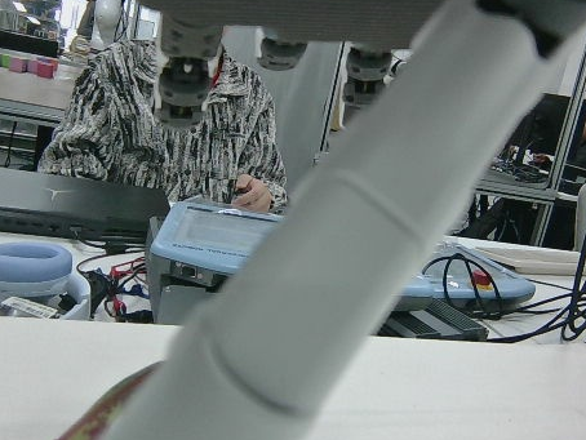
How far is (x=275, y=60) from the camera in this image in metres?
0.175

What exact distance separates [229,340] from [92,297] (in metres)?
0.587

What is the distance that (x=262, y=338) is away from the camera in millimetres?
81

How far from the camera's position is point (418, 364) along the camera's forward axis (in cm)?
48.9

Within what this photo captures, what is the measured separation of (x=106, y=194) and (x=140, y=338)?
1.974 ft

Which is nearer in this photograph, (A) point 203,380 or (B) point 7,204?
(A) point 203,380

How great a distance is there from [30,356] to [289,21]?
1.120ft

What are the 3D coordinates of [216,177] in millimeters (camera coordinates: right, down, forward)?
(-182, -102, 1421)

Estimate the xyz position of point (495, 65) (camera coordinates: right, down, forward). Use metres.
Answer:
(0.029, -0.022, 0.083)

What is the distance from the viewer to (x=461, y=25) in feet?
0.277

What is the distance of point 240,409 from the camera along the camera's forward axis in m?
0.081

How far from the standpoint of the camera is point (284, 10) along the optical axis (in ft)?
0.376

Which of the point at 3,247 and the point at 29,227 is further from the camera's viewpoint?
the point at 29,227

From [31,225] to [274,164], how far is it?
2.502 ft

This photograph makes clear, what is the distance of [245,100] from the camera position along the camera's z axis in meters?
1.462

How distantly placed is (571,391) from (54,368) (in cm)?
39.8

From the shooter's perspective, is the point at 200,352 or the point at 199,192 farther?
the point at 199,192

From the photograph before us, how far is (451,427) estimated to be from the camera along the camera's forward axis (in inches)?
15.95

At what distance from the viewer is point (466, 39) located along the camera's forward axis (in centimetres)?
8.3

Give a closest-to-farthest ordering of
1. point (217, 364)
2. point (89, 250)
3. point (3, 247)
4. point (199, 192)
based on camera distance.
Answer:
point (217, 364)
point (3, 247)
point (89, 250)
point (199, 192)

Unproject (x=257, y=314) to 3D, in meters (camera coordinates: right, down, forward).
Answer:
(-0.005, 0.013, 0.082)

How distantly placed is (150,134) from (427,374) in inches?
39.72

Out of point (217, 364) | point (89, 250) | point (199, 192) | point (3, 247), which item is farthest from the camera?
point (199, 192)
